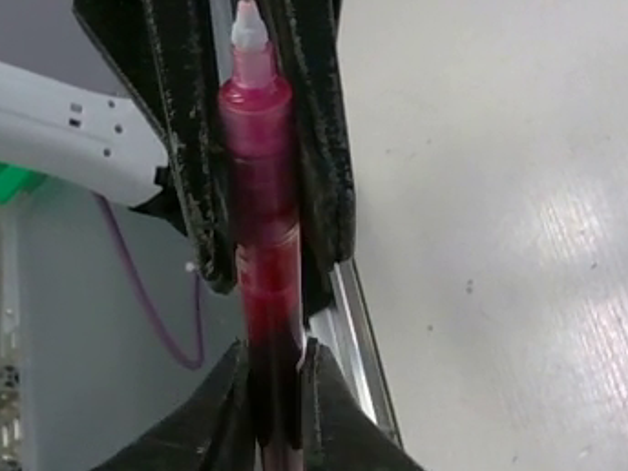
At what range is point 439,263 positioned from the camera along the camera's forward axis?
1.654 feet

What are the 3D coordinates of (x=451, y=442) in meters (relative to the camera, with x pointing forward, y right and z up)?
(0.464, 0.090, -0.136)

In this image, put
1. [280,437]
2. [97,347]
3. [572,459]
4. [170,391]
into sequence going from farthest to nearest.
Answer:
[97,347], [170,391], [572,459], [280,437]

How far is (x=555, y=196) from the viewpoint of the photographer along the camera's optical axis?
0.46 m

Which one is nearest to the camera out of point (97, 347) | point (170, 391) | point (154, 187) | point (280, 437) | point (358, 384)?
point (280, 437)

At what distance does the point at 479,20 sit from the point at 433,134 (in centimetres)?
8.8

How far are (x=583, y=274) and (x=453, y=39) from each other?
0.695 ft

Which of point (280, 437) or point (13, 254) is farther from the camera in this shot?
point (13, 254)

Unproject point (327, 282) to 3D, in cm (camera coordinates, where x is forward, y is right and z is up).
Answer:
(56.3, 1.1, -3.7)

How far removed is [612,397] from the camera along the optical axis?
403 mm

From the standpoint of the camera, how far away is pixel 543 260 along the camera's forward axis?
452mm

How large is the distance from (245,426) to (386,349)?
0.42 m

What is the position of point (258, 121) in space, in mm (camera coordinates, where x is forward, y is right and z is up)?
(92, -7, 14)

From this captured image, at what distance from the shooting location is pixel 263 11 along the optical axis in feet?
0.31

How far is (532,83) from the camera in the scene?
1.602 ft

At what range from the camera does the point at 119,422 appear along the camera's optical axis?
0.71 meters

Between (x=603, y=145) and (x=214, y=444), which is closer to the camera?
(x=214, y=444)

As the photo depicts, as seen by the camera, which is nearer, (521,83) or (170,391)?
(521,83)

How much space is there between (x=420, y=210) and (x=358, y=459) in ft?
1.47

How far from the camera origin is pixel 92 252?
82.0cm

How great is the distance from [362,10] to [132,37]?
51.0 cm

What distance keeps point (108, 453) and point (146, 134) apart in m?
0.38

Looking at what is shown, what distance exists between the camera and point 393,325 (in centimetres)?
51.8
